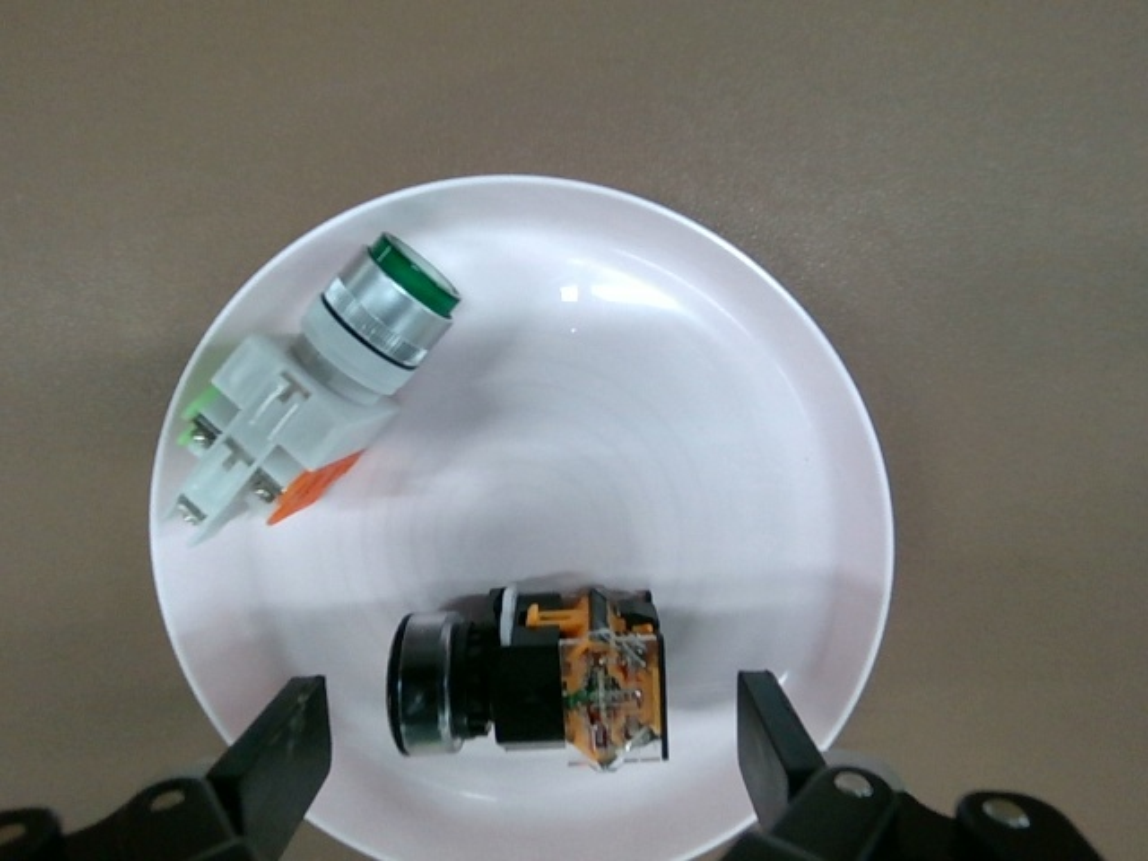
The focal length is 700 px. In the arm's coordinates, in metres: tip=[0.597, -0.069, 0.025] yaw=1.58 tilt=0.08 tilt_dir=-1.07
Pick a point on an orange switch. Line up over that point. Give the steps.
Orange switch: pixel (530, 691)
Spot straight below the gripper: (533, 679)
Gap right in the image ≈ -0.001 m
Gap up in the image ≈ -0.003 m
Image right, in the arm's axes = (cos(yaw), sin(yaw)) = (cos(1.58), sin(1.58)) = (-0.009, 1.000)
Image up, in the arm's axes = (-sin(yaw), cos(yaw)) = (-1.000, -0.009)
Move = gap right × image right + gap up × image up = -0.001 × (-0.009, 1.000) + (-0.003) × (-1.000, -0.009) = (0.003, -0.001) m
Target = tip + move = (0.597, -0.069) + (0.003, -0.001) = (0.600, -0.070) m
Distance to move = √(0.003² + (-0.001)²) = 0.003 m
Lined up already (within 0.02 m)? 0.003 < 0.02, so yes
